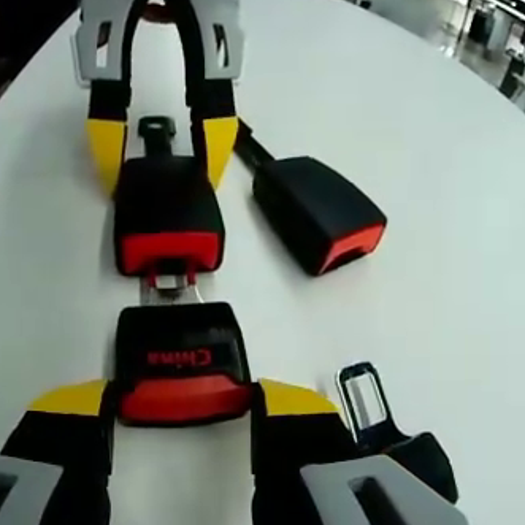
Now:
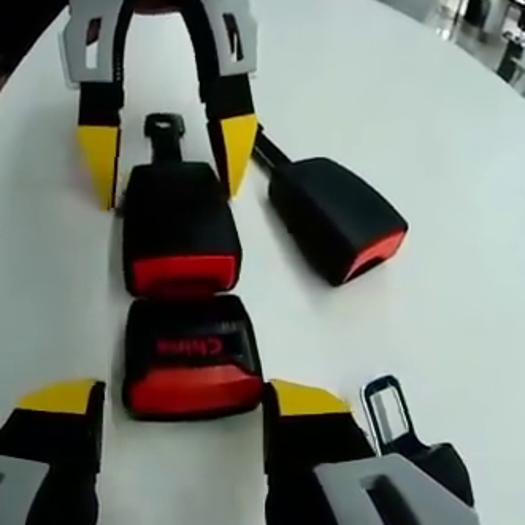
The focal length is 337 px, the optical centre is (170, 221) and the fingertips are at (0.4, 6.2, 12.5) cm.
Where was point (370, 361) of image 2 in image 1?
[347, 348]
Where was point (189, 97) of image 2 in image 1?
[178, 101]
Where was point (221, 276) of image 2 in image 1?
[205, 256]
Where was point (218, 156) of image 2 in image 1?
[198, 153]
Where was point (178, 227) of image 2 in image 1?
[168, 213]
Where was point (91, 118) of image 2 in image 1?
[100, 112]
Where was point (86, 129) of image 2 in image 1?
[95, 122]
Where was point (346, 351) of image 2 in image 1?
[324, 338]
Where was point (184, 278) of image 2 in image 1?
[171, 256]
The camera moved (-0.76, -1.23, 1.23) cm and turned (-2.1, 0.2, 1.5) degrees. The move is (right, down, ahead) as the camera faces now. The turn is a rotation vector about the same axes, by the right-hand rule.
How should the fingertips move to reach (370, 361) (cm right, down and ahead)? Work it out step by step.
In image 1: (347, 348)
Lens distortion: too large to triangulate
Depth by eye: about 13.4 cm
Right of the camera: about 9.8 cm
Down from the camera: about 6.9 cm
Offset = (right, down, depth) - fingertips = (9.8, 6.9, 13.4) - (0.4, 6.2, 12.5) = (9.4, 0.7, 0.9) cm
Between the fingers? no
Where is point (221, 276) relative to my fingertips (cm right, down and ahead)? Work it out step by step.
In image 1: (205, 256)
Lens distortion: small
Corrected for the turn = (205, 256) rotated by (2.1, -0.2, -1.5) degrees = (204, 243)
Shift in y = 243 - 276 = -33 px
Pixels from centre = 243 - 221 = 22 px
Depth = (focal length * move down - pixels from centre * move ahead) / shift = (337 * (-1.23) - 22 * 1.23) / (-33) = (-414.51 - 27.06) / (-33) = -441.57 / (-33) = 13.4 cm
Right of the camera = (x - centre x) * depth / focal length = (221 - 170) * 13.4 / 337 = 2.0 cm
Down from the camera = (y - centre y) * depth / focal length = (276 - 221) * 13.4 / 337 = 2.2 cm
Offset = (right, down, depth) - fingertips = (2.0, 2.2, 13.4) - (0.4, 6.2, 12.5) = (1.6, -4.0, 0.9) cm
Between the fingers? no
